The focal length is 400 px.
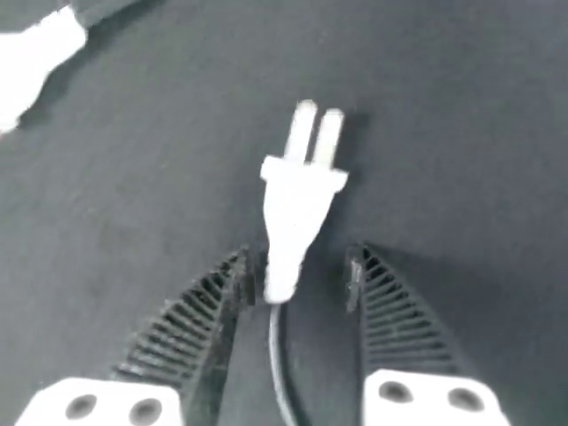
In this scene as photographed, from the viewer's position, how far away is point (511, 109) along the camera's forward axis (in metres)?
0.126

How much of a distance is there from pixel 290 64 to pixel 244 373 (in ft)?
0.335

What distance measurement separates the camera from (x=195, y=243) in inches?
5.29

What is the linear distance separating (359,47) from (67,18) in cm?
9.1

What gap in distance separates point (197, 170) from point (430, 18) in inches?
3.47

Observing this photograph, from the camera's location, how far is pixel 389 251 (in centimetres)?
13.1

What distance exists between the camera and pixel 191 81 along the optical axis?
0.131 m

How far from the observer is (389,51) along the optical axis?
0.128 m

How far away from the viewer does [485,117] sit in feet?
0.415

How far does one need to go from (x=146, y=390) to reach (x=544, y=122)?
132mm

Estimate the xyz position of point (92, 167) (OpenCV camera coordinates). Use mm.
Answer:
(-62, -13, 136)

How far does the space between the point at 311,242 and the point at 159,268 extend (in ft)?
0.170

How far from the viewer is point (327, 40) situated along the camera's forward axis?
0.128m

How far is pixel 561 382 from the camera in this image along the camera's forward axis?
0.128m

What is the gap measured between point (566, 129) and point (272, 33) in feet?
0.315

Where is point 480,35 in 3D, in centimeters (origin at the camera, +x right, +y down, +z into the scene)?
(6.3, -5.3, 12.6)

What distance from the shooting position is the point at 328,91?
0.129 m

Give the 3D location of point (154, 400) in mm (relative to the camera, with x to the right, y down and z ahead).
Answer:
(-23, 35, 74)
